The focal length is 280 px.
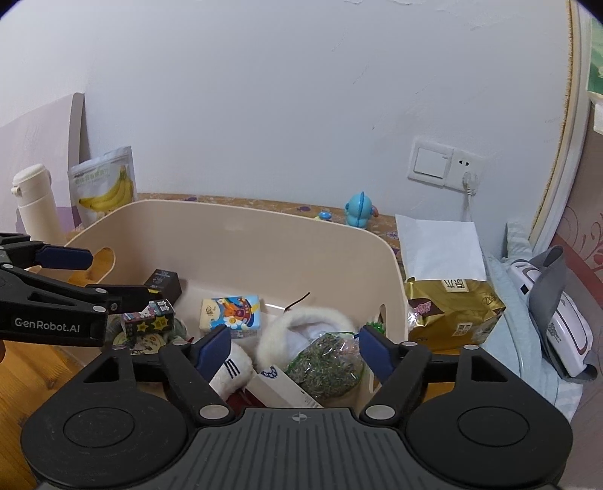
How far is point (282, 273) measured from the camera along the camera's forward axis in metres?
0.298

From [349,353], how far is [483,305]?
6.72 inches

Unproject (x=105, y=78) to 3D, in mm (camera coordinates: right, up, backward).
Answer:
(-454, 437, -428)

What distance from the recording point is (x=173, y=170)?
56.8 centimetres

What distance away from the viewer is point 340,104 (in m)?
0.464

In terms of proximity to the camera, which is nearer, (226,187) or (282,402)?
(282,402)

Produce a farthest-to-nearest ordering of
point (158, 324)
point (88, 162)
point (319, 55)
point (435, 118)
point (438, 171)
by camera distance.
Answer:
point (438, 171)
point (435, 118)
point (319, 55)
point (88, 162)
point (158, 324)

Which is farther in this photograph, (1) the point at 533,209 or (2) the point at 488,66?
(1) the point at 533,209

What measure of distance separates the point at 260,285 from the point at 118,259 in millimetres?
171

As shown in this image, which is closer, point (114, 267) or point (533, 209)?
point (114, 267)

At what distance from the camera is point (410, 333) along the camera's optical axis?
0.258 metres

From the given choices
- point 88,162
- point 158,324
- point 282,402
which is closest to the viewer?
point 282,402

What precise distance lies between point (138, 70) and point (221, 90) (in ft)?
0.709

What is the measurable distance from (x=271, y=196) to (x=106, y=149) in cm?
44.8

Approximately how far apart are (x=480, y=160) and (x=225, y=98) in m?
0.542

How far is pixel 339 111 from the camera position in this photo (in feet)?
1.548

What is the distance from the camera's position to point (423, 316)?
253 millimetres

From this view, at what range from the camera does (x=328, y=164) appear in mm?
537

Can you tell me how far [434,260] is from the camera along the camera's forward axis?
29.7 cm

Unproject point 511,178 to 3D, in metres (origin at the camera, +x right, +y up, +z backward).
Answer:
(0.487, 0.199, -0.489)

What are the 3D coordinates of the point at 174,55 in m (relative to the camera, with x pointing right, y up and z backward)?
(-0.255, 0.426, -0.413)

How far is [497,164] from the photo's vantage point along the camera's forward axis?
1.567 ft

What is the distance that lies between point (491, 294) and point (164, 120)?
661mm
